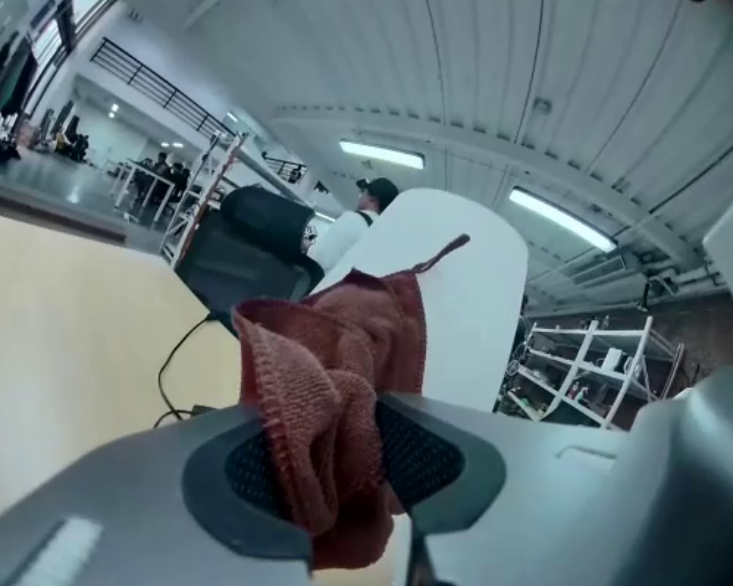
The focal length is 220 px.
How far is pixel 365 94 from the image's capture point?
1945mm

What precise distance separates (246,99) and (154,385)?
3947 millimetres

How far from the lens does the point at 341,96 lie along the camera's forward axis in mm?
2090

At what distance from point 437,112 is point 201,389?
2675 mm

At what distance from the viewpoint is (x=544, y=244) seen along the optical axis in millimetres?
2969

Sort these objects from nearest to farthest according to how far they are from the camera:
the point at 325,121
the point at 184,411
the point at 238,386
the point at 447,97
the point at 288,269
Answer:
the point at 184,411
the point at 238,386
the point at 288,269
the point at 447,97
the point at 325,121

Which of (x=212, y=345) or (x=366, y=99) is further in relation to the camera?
(x=366, y=99)

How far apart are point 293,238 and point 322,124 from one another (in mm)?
2948

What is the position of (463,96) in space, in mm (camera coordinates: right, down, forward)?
(901, -1692, 1472)

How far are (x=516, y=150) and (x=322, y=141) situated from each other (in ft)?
9.944

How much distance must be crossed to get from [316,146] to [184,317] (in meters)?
4.224

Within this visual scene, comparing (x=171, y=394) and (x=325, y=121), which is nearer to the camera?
(x=171, y=394)

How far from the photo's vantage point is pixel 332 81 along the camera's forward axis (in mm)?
1877

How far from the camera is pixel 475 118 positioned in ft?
5.430

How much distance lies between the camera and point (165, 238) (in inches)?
87.44

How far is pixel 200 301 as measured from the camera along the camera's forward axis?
54.5cm

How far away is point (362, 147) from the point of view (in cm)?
243.5

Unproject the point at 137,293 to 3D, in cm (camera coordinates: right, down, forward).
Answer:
(-53.6, 0.7, 36.3)

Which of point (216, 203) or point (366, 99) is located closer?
point (366, 99)

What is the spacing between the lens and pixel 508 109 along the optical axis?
136.7 centimetres

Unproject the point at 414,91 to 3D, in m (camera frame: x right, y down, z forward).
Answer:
(0.523, -1.915, 1.659)

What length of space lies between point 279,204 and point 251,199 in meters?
0.101

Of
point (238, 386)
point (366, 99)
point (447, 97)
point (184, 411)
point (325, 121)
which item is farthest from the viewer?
point (325, 121)
